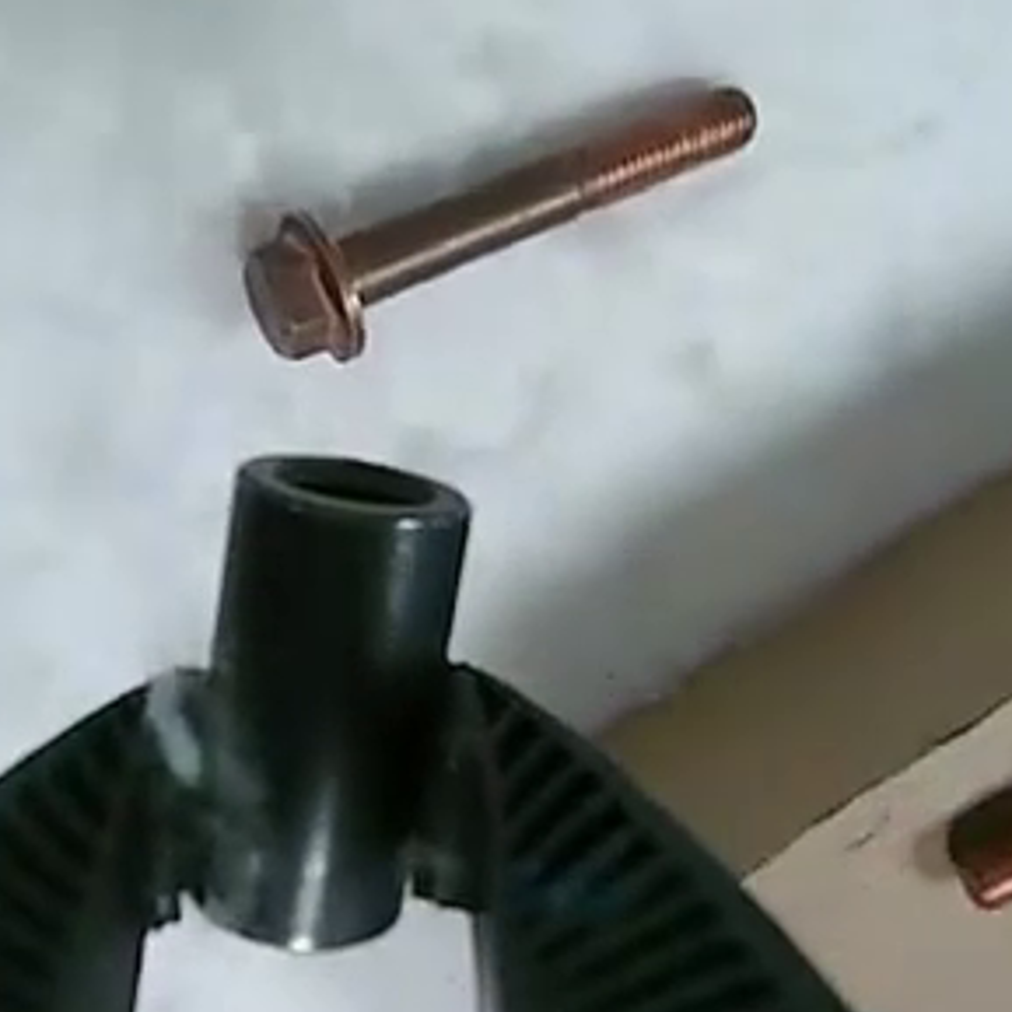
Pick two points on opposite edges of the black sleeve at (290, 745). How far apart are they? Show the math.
True size ≈ 4.1 cm
Edges: (249, 937), (352, 461)
Size in the image = √((352 - 249)² + (937 - 461)²) = 487 px
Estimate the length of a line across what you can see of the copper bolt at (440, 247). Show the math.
True size ≈ 8.1 cm
Edges: (250, 309), (733, 153)
Size in the image = √((733 - 250)² + (309 - 153)²) = 508 px
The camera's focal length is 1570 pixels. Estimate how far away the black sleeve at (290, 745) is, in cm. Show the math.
Depth = focal length × true size / size in the image = 1570 × 4.1 / 487 = 13.2 cm
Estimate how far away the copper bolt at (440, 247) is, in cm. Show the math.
Depth = focal length × true size / size in the image = 1570 × 8.1 / 508 = 25.0 cm
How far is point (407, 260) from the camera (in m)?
0.233
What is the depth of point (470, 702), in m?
0.128
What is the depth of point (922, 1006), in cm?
31.1
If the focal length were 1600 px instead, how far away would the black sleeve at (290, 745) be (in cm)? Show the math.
Depth = focal length × true size / size in the image = 1600 × 4.1 / 487 = 13.5 cm
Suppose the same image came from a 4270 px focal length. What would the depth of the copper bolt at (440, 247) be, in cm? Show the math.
Depth = focal length × true size / size in the image = 4270 × 8.1 / 508 = 68.1 cm
